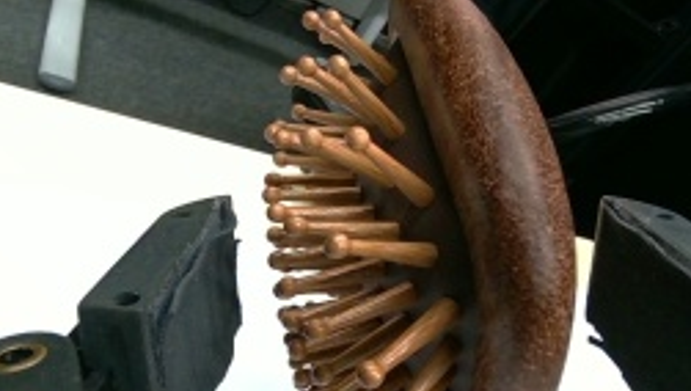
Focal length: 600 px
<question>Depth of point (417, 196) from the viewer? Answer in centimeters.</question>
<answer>7.2</answer>
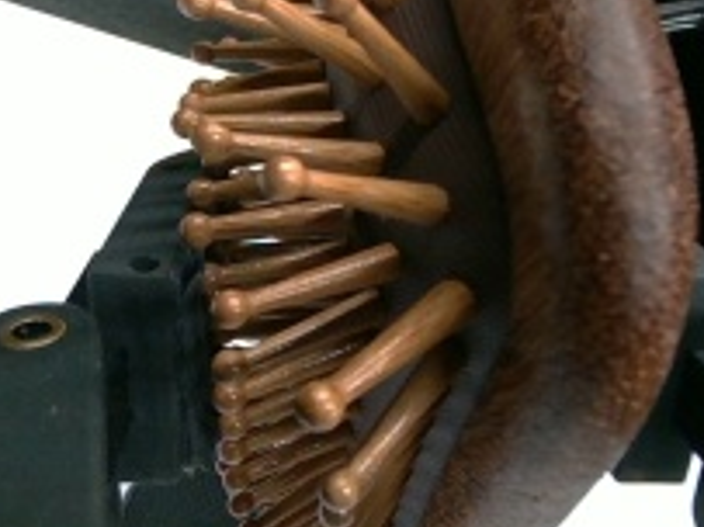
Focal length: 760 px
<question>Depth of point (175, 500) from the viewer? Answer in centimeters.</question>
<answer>23.6</answer>
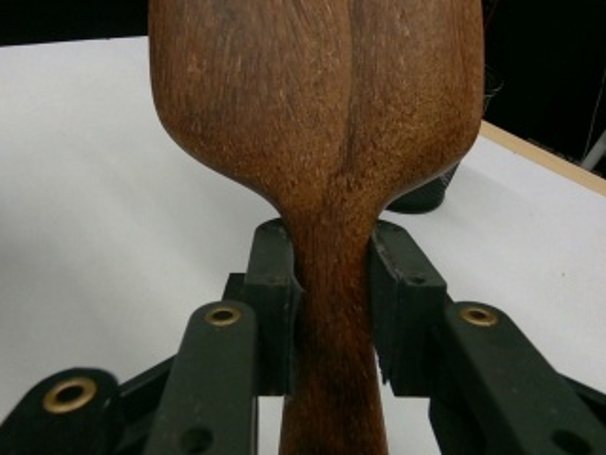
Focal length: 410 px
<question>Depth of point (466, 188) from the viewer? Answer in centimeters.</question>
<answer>35.2</answer>
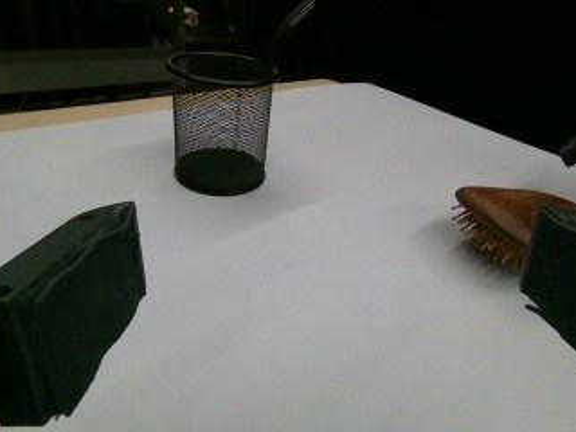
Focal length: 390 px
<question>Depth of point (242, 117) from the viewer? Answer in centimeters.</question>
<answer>30.6</answer>
